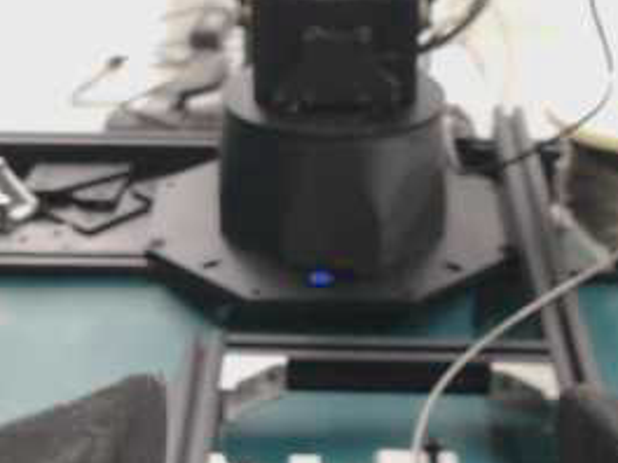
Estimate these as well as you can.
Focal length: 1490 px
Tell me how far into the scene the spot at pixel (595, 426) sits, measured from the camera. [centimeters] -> Approx. 14.6 centimeters.
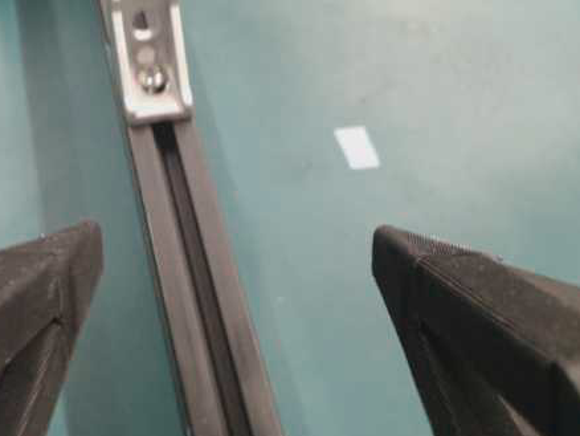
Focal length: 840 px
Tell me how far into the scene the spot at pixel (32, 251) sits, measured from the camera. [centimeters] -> Approx. 14.5 centimeters.
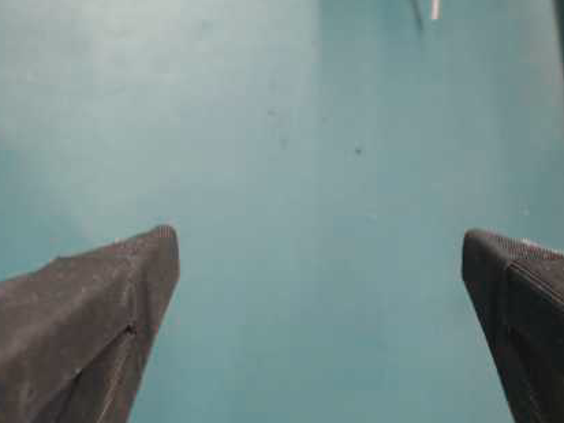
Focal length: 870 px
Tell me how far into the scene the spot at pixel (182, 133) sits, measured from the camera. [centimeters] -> Approx. 30.5 centimeters.
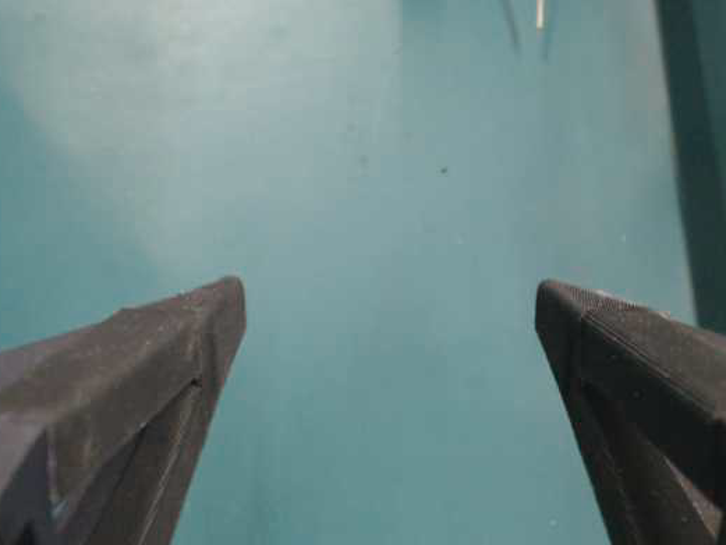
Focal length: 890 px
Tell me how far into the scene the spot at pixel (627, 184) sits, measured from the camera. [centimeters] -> Approx. 28.0 centimeters.
